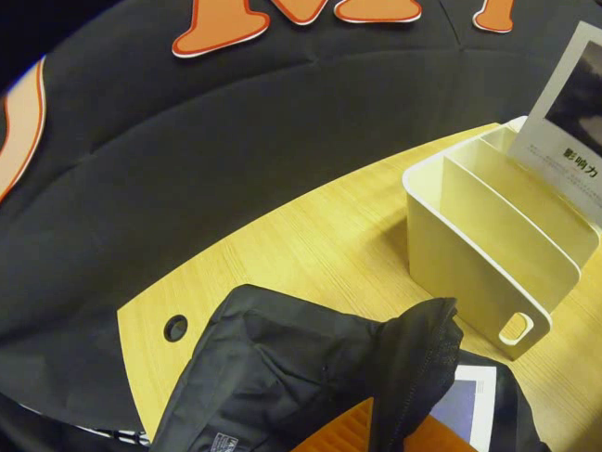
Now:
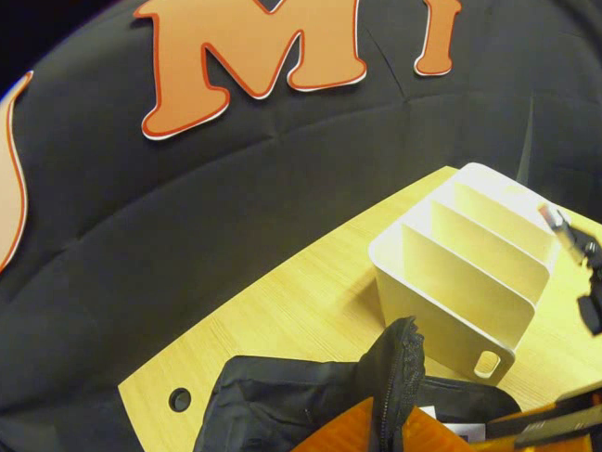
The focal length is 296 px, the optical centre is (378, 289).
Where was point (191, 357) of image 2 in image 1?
[196, 283]
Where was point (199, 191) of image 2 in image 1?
[226, 108]
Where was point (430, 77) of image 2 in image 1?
[489, 32]
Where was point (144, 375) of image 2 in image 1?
[145, 300]
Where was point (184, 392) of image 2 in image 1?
[181, 319]
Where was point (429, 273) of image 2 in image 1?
[468, 213]
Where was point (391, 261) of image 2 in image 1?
[427, 191]
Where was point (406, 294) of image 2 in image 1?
[440, 231]
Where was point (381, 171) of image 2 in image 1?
[428, 112]
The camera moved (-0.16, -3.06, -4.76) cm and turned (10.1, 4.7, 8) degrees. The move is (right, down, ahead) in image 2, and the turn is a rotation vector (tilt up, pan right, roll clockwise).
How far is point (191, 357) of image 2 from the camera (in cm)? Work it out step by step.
In image 1: (196, 283)
Lens distortion: too large to triangulate
Estimated depth ≈ 51.1 cm
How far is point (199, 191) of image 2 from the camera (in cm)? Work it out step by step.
In image 1: (226, 108)
Lens distortion: too large to triangulate
Estimated depth ≈ 38.7 cm
